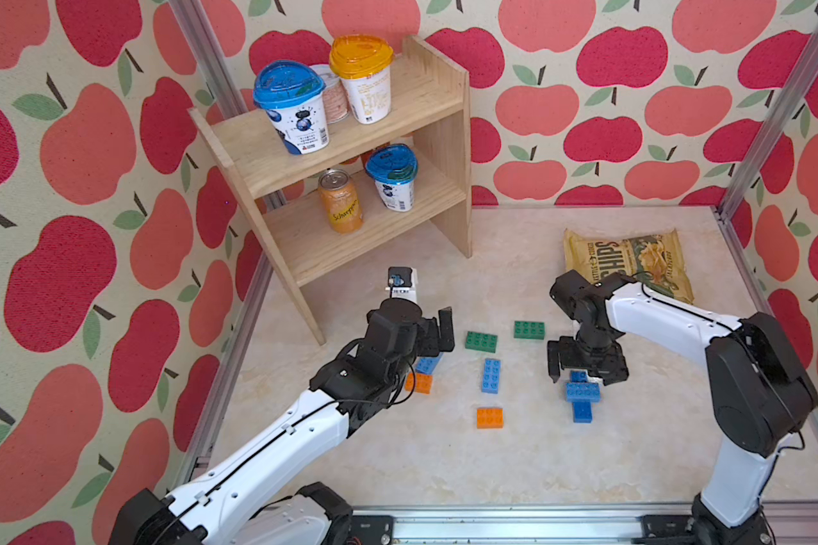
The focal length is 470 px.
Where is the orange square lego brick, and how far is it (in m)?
(487, 417), 0.871 m
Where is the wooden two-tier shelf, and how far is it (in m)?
(431, 120), 0.792 m
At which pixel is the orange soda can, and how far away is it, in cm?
(339, 197), 81.8 cm
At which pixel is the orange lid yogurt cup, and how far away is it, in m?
(369, 99), 0.722 m
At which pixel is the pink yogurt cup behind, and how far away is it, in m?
(339, 112), 0.760 m
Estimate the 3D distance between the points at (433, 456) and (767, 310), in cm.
83.0
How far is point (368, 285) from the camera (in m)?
1.082
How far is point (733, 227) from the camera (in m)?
1.261
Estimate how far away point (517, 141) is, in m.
1.125
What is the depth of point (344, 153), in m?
0.718
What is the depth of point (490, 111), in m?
1.065
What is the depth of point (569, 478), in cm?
82.2
